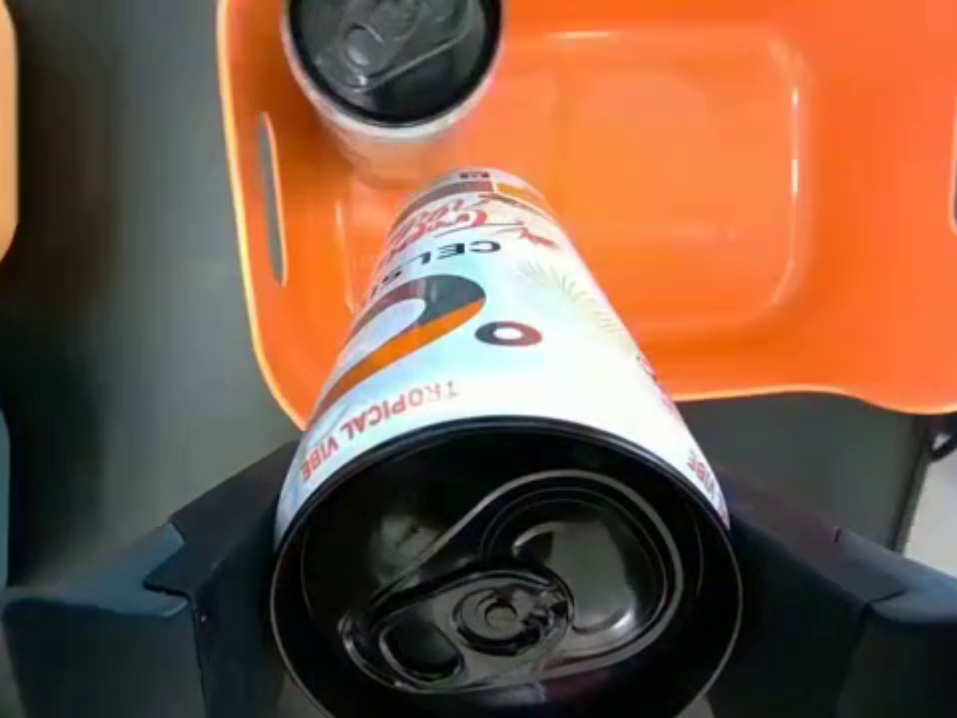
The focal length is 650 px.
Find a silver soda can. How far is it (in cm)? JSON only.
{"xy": [391, 58], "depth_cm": 15.9}
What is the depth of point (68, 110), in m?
0.30
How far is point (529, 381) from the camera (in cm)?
7.6
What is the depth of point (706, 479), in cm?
7.5
